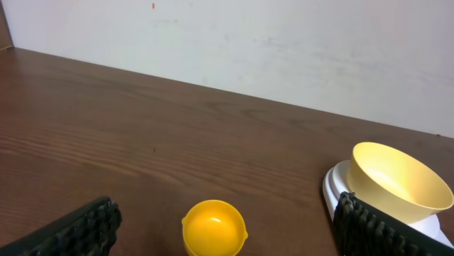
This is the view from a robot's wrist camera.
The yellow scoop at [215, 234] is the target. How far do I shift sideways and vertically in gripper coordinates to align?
1.4 cm left / 14.3 cm down
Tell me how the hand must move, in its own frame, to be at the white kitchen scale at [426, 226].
25.0 cm right / 16.6 cm down / 13.4 cm forward
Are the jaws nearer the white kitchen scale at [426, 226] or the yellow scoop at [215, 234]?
yellow scoop
